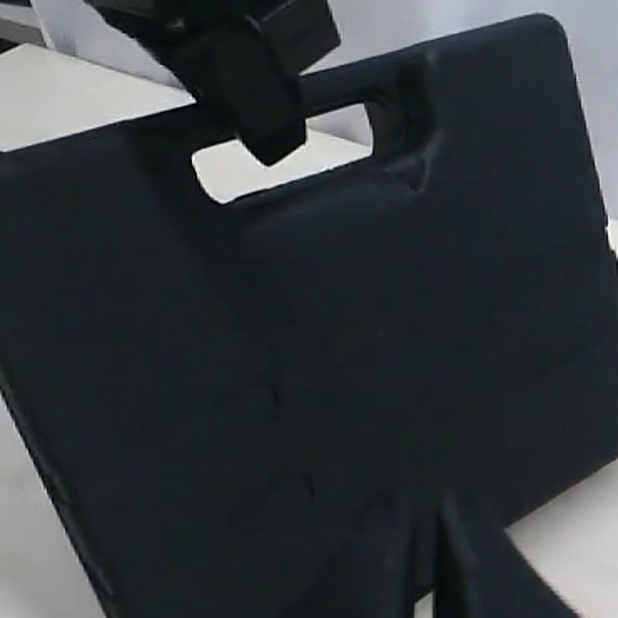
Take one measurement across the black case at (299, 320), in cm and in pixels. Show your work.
Physical size: about 25.1 cm
Endpoints: (29, 447), (596, 182)
Size in the image = sqrt((596 - 29)^2 + (447 - 182)^2) = 626 px
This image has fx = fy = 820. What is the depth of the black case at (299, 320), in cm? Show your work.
Depth = focal length * physical size / size in the image = 820 * 25.1 / 626 = 32.9 cm
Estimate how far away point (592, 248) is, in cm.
36.8
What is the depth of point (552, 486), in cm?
37.8
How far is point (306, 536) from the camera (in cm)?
31.3
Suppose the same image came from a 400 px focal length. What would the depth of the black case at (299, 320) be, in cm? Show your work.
Depth = focal length * physical size / size in the image = 400 * 25.1 / 626 = 16.0 cm
